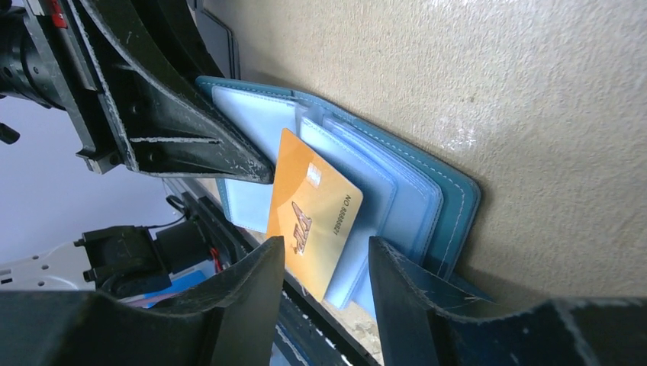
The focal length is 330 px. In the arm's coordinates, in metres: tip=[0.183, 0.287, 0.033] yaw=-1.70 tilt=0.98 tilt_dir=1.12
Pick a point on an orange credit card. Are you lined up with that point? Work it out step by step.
Orange credit card: at (315, 196)
Where the gripper would land if it went straight down: (342, 237)
Gap right in the image: about -0.019 m
Gap up in the image: about 0.014 m
Image right, in the arm's axes = (cos(yaw), sin(yaw)) = (cos(-1.70), sin(-1.70)) = (-0.129, -0.992)
Image up, in the arm's axes = (-sin(yaw), cos(yaw)) = (0.992, -0.129)
Move = gap right * image right + gap up * image up = -0.019 * (-0.129, -0.992) + 0.014 * (0.992, -0.129) = (0.016, 0.017) m
Target = tip + move = (0.183, 0.287) + (0.016, 0.017) = (0.199, 0.304) m
Length of the move = sqrt(0.016^2 + 0.017^2) = 0.023 m
Lined up (within 0.02 m)? 0.023 >= 0.02, so no
